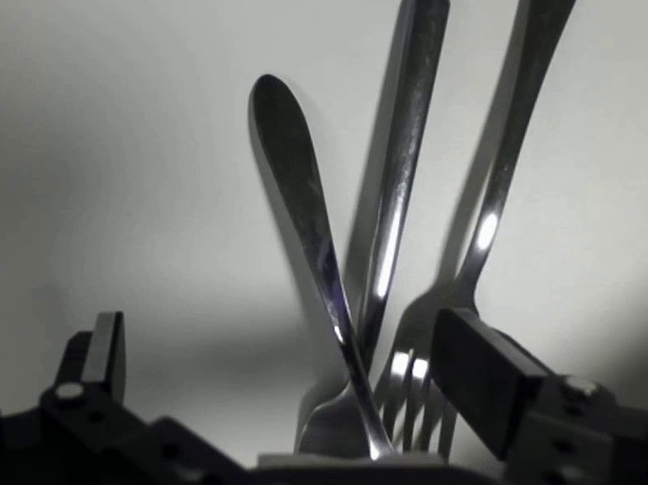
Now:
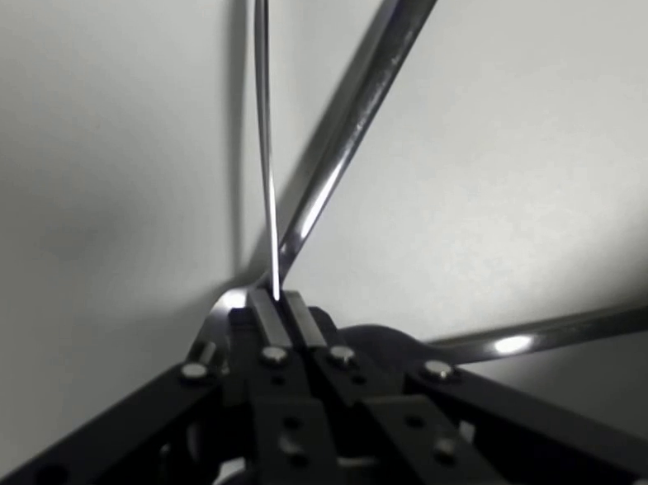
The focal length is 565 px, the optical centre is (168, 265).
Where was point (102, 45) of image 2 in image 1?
[135, 141]
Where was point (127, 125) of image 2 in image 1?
[157, 216]
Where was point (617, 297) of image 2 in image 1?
[598, 380]
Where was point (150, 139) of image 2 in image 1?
[179, 229]
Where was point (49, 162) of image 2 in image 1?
[84, 247]
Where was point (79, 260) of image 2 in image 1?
hidden
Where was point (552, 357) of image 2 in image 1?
hidden
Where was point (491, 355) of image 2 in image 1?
hidden
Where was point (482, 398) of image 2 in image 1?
on the gripper
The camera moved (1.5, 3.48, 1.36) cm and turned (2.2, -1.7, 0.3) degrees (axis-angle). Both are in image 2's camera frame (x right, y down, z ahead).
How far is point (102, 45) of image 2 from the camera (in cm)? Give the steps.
In image 1: (135, 141)
Lens distortion: small
Without the rotation = (135, 141) rotated by (-2.2, 1.7, -0.3) degrees = (151, 164)
Shift in y = 164 - 45 = 119 px
Pixels from centre = 164 - 265 = -101 px
Depth = (focal length * move down - pixels from centre * move ahead) / shift = (565 * 3.48 - (-101) * 1.36) / 119 = (1966.2 - (-137.36)) / 119 = 2103.56 / 119 = 17.7 cm
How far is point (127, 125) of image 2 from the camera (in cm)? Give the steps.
In image 1: (157, 216)
Lens distortion: small
Without the rotation = (157, 216) rotated by (-2.2, 1.7, -0.3) degrees = (174, 238)
Shift in y = 238 - 125 = 113 px
Pixels from centre = 238 - 265 = -27 px
Depth = (focal length * move down - pixels from centre * move ahead) / shift = (565 * 3.48 - (-27) * 1.36) / 113 = (1966.2 - (-36.72)) / 113 = 2002.92 / 113 = 17.7 cm
